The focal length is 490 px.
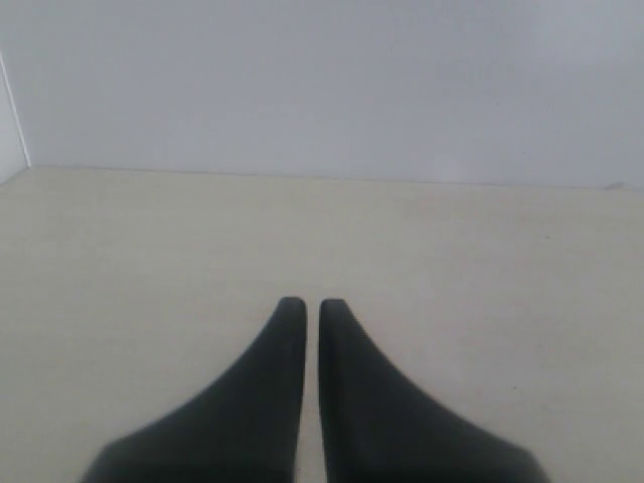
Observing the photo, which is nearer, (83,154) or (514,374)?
(514,374)

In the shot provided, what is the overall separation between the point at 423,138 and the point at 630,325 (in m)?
0.32

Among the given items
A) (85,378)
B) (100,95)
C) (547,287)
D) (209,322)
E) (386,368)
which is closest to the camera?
(386,368)

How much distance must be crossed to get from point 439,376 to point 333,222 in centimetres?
24.2

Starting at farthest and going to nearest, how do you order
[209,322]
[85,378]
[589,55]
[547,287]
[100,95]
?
1. [100,95]
2. [589,55]
3. [547,287]
4. [209,322]
5. [85,378]

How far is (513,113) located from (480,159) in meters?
0.07

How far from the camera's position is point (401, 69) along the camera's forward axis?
591mm

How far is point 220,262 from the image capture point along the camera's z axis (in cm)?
49.8

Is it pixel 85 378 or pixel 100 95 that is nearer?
pixel 85 378

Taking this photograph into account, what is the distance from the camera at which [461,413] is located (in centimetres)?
34.1

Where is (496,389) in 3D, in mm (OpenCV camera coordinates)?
(127, 123, 360)

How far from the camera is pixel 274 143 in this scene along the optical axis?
0.65 m

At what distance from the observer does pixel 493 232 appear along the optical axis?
556mm

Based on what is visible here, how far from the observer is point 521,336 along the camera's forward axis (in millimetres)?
409

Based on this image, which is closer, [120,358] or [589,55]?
[120,358]

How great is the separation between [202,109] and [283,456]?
61.8cm

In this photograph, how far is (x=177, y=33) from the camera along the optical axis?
0.59 m

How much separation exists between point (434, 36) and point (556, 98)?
0.17 m

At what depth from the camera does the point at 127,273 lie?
0.48 m

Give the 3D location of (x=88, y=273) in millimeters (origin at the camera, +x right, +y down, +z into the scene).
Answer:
(-223, 52, 479)

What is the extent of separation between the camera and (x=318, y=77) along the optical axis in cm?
60.2

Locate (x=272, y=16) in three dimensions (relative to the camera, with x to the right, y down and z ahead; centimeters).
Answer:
(-5.5, -23.1, 56.8)

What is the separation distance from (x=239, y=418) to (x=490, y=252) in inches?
19.50
